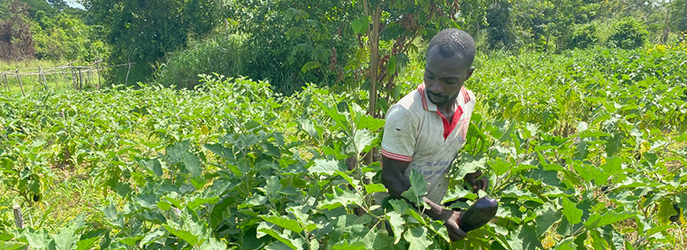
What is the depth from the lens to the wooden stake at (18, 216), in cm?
212.3
